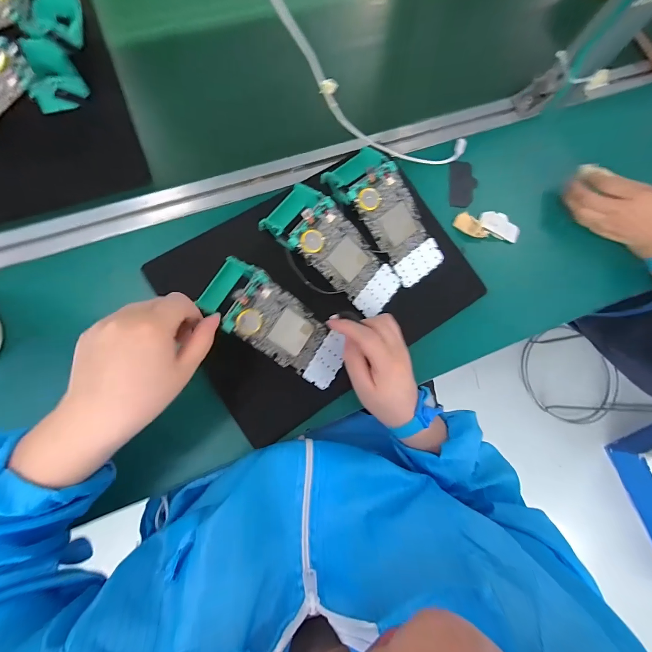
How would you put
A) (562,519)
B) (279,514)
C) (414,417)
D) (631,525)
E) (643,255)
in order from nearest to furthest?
(279,514)
(414,417)
(643,255)
(631,525)
(562,519)

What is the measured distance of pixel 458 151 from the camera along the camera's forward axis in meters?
0.446

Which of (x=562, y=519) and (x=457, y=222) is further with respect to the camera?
(x=562, y=519)

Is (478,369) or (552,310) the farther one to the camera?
(478,369)

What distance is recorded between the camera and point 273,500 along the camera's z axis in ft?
0.886

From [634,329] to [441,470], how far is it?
62.8 centimetres

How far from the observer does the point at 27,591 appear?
0.239m

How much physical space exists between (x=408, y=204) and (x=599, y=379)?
3.772ft

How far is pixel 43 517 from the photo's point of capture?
0.234 metres

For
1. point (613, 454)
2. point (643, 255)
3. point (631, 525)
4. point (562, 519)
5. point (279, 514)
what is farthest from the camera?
point (562, 519)

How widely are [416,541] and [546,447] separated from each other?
1.252 meters

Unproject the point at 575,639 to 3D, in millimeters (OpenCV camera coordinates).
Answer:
(156, 196, 198)

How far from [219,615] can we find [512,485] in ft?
1.126

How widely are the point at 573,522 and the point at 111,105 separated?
2131 millimetres

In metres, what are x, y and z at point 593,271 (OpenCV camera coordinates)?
(0.389, -0.079, 0.461)

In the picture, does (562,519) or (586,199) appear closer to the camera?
(586,199)

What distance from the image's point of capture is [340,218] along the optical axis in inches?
14.27

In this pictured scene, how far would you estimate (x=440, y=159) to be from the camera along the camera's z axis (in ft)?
1.467

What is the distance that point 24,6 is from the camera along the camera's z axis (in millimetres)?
382

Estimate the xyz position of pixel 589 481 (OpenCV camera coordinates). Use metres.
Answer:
(0.994, 0.588, 1.193)

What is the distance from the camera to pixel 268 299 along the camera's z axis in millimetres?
338

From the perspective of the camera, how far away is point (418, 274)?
39.9 centimetres

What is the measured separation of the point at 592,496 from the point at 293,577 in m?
1.576
